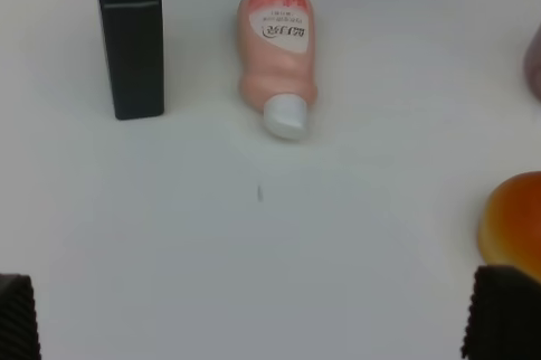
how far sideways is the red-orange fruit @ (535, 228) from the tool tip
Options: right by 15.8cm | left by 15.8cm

right by 15.8cm

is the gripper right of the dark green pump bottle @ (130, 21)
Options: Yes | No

Yes

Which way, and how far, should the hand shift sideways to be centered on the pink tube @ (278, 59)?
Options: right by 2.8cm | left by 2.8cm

right by 2.8cm

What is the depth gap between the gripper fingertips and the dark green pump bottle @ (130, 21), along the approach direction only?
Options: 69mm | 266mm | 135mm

266mm

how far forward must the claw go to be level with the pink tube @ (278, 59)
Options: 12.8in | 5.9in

12.8in

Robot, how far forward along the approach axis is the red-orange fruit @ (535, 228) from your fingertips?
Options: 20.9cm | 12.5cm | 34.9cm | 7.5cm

20.9cm

